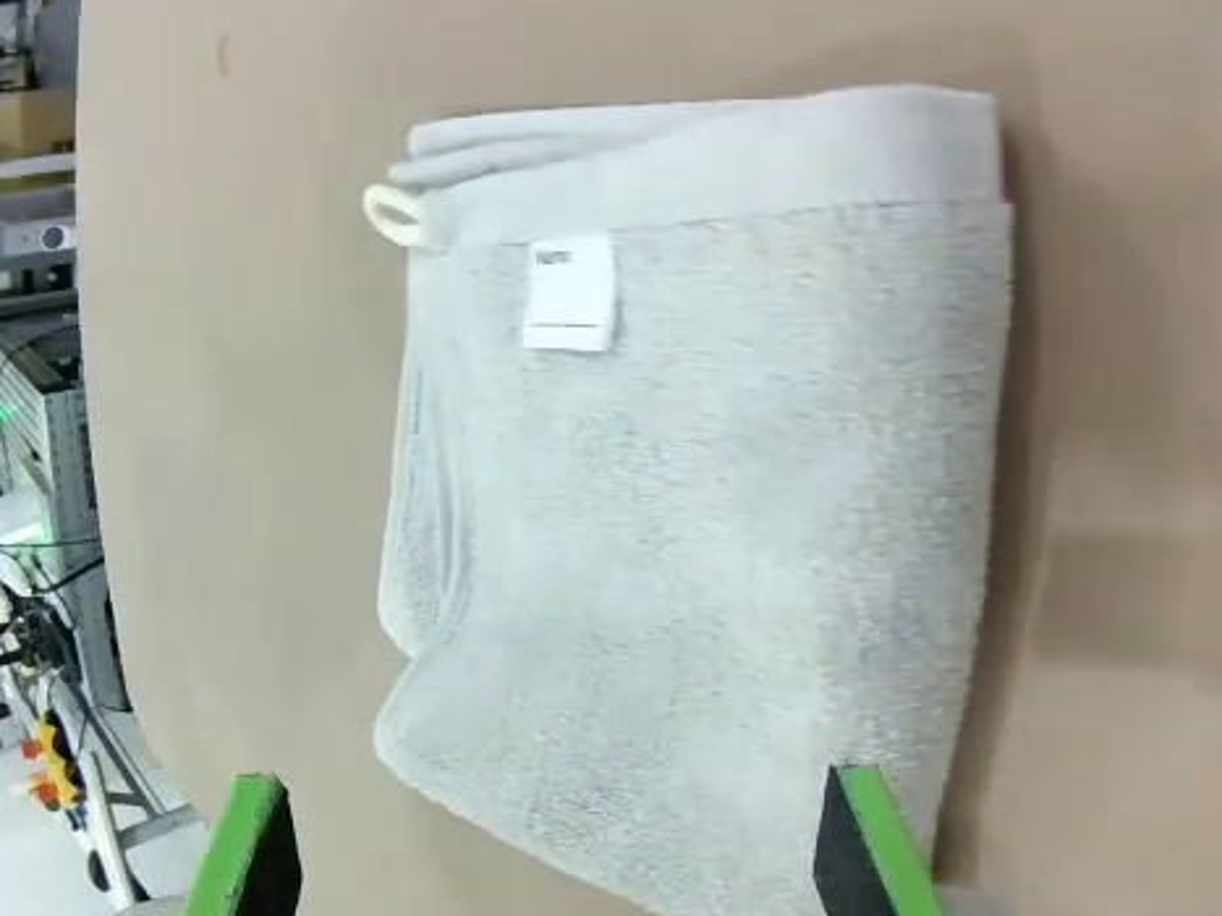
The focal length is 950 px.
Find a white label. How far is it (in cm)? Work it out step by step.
Location: (571, 297)
Endpoints: (567, 239), (567, 349)
Size in the image = 349 − 239 = 110 px
Actual size ≈ 2.5 cm
Distance from the camera = focal length × actual size ÷ size in the image = 950 × 2.5 ÷ 110 = 21.6 cm
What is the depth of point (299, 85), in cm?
31.7
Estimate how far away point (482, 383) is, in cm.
24.5
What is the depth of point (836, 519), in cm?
16.6
